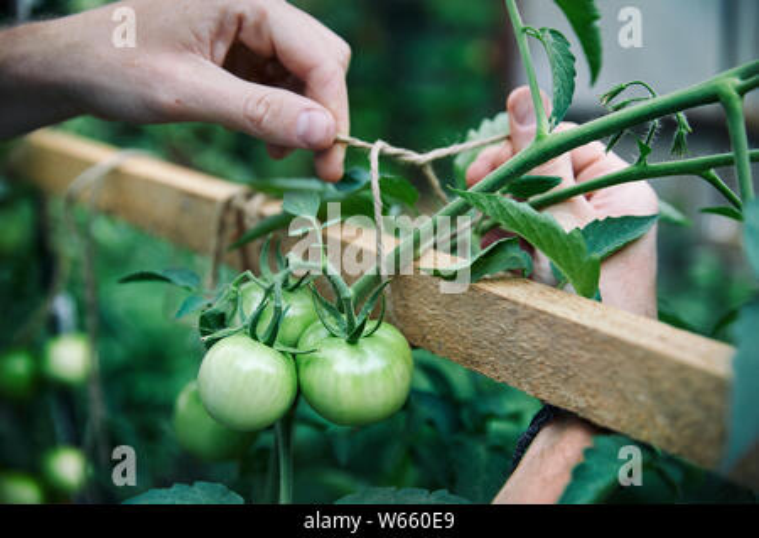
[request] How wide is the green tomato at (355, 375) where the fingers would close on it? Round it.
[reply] That'd be about 6 cm.
